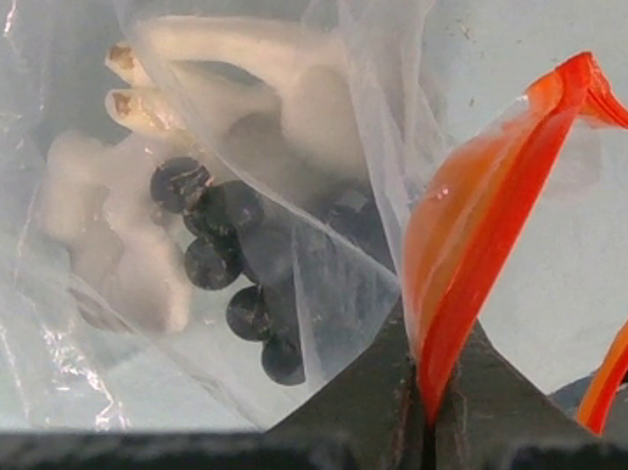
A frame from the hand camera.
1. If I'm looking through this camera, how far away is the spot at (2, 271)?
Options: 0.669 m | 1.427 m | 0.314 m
0.314 m
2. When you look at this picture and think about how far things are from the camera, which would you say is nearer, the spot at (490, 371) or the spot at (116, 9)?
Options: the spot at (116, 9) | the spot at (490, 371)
the spot at (490, 371)
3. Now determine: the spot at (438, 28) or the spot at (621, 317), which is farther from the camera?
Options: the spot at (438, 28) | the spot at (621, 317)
the spot at (621, 317)
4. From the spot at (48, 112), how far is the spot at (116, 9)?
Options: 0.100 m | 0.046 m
0.046 m
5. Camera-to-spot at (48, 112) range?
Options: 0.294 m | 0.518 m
0.294 m
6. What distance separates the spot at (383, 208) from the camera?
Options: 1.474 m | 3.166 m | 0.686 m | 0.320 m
0.320 m
